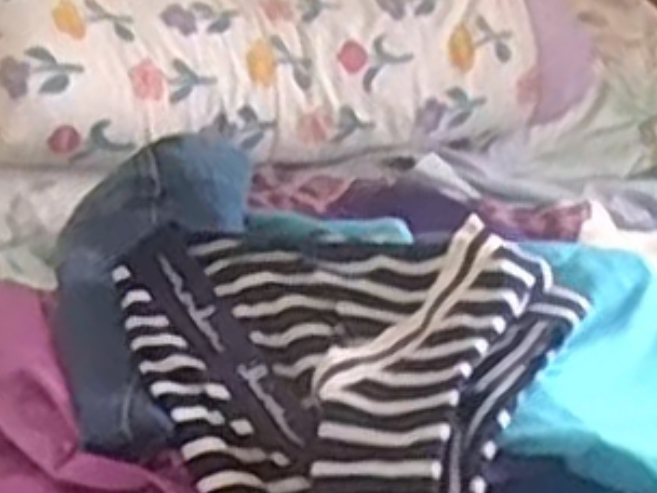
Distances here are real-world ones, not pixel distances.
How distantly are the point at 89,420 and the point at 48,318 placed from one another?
0.104m

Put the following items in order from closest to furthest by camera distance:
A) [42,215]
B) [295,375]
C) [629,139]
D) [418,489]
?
[418,489] < [295,375] < [42,215] < [629,139]

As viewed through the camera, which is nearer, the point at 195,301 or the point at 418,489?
the point at 418,489

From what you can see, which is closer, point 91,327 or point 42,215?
point 91,327

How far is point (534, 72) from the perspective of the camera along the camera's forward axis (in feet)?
4.173

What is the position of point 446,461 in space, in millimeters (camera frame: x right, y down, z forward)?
(57, 104, 685)

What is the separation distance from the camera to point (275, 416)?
0.755 m

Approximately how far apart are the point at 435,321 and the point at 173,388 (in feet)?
0.477

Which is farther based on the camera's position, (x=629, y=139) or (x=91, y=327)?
(x=629, y=139)

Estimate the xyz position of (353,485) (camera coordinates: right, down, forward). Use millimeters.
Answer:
(13, 120, 709)

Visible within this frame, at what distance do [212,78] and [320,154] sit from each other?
121 mm

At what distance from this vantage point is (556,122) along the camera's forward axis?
1.374 m

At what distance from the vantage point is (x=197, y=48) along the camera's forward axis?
3.684 ft

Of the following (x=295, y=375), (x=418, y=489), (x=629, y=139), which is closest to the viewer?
(x=418, y=489)

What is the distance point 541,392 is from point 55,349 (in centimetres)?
28.1

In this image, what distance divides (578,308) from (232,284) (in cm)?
19.8

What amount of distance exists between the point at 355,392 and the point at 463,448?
0.219 feet

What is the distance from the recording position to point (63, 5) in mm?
1095

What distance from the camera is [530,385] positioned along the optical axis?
2.402 feet

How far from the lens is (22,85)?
105.1 centimetres

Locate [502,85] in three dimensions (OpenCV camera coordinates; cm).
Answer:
(14.9, -13.8, 125.7)

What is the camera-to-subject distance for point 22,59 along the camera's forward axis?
105.8 centimetres

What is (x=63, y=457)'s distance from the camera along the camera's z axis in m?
0.762
